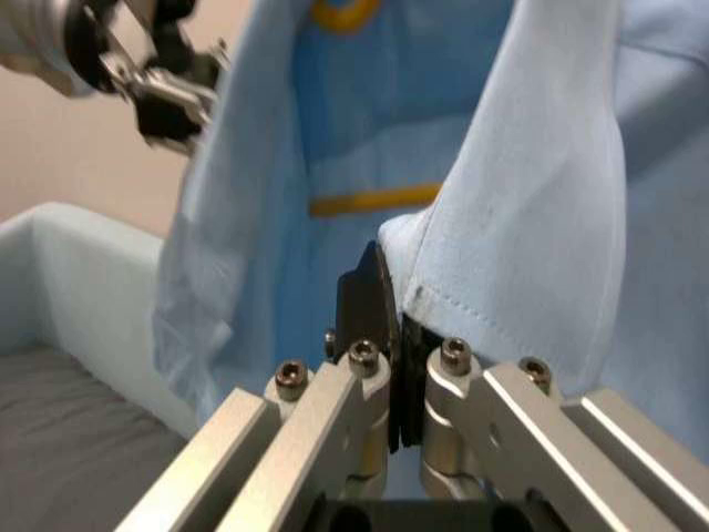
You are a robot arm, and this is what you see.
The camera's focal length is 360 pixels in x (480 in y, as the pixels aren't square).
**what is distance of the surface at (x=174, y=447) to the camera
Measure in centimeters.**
96.7 cm.

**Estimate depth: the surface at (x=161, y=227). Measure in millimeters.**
997 mm.

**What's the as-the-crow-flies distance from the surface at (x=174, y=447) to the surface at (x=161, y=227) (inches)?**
17.8 in.

